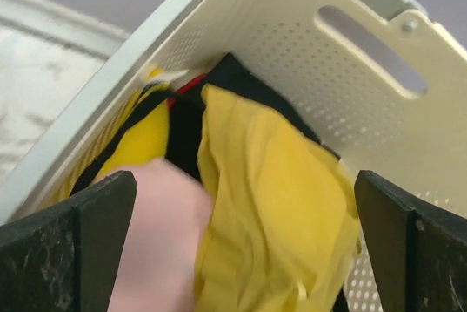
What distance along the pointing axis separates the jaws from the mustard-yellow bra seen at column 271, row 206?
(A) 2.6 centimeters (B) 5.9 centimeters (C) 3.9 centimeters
A
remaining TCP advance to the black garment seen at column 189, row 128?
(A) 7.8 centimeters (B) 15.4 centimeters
A
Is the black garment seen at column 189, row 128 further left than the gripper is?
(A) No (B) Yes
B
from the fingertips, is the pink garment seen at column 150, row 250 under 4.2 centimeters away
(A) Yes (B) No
B
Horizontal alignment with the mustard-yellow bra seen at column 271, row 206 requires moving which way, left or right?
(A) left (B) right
B
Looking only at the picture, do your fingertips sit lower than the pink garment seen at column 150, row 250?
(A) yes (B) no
B
